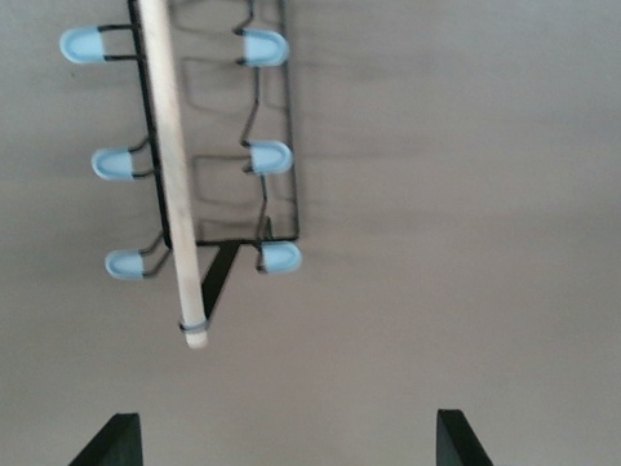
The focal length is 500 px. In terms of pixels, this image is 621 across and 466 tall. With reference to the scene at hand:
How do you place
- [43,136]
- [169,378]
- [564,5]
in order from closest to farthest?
[564,5]
[43,136]
[169,378]

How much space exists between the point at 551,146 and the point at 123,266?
0.392 meters

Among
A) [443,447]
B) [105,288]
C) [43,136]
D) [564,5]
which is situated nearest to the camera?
[443,447]

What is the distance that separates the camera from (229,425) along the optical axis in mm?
579

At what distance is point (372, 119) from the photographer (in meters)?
0.460

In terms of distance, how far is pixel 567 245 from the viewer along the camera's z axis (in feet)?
1.640

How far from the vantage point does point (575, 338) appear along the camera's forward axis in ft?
1.759

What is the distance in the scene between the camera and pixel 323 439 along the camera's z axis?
586mm

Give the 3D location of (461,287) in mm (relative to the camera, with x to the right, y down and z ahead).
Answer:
(157, 56, 517)

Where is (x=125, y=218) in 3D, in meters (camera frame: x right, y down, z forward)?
(-0.181, -0.014, 0.495)

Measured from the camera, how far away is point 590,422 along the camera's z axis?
574 millimetres

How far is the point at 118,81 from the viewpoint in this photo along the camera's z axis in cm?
45.2

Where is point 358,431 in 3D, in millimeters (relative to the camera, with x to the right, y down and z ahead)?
(56, 232, 581)

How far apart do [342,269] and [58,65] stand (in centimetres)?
32.4

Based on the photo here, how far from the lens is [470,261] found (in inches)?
19.95

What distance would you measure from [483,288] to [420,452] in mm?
222

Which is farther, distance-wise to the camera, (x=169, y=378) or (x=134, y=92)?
(x=169, y=378)

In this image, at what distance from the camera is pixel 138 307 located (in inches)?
20.80

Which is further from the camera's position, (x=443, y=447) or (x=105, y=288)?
(x=105, y=288)

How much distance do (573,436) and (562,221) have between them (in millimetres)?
276

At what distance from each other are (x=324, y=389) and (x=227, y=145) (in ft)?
0.947

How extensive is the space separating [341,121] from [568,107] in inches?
8.29
